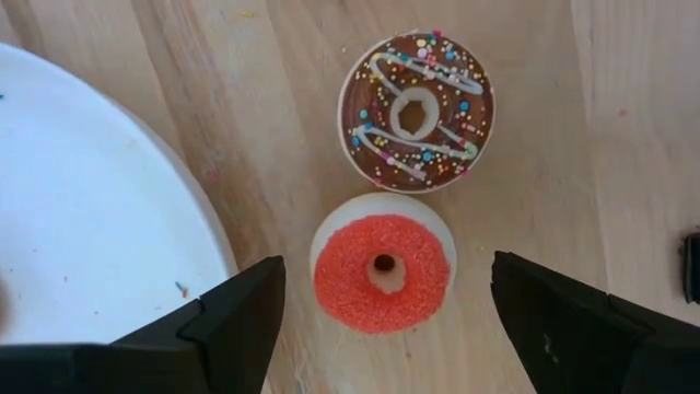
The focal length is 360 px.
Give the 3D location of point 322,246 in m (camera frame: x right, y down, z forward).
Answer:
(-0.010, 0.015, 0.115)

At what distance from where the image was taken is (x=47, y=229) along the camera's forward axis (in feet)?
0.47

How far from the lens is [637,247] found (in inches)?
4.94

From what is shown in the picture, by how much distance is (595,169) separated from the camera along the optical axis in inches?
4.75

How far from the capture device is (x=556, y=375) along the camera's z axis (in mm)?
76

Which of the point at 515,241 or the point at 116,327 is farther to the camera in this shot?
the point at 116,327

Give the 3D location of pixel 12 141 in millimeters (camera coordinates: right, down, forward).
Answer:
(-128, -22, 131)

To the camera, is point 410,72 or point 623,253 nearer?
point 410,72

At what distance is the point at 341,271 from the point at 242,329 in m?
0.04

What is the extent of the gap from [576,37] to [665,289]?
3.78 inches

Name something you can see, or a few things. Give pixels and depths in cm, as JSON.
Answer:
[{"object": "tiny brown donut", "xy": [416, 109], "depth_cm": 10.6}, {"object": "tiny red donut", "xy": [382, 271], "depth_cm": 11.7}]

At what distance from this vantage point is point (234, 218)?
0.14 meters

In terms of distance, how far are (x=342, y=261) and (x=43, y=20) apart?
138 mm

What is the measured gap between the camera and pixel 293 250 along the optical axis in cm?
13.8

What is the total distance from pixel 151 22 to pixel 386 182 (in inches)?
3.93

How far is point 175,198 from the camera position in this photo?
4.62 inches

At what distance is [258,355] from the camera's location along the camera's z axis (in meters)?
0.08
